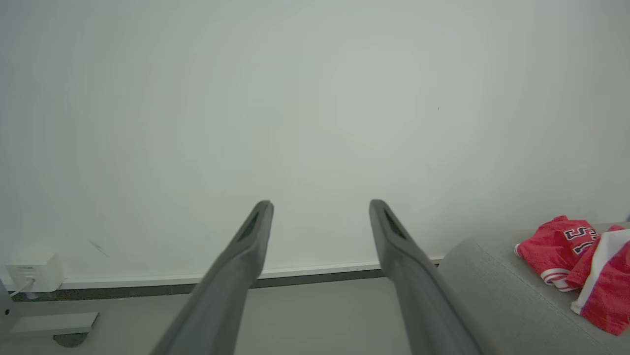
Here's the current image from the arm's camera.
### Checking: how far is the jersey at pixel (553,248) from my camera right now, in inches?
Maybe 17.3 in.

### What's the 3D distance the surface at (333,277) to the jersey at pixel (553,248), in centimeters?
I get 58.6 cm.

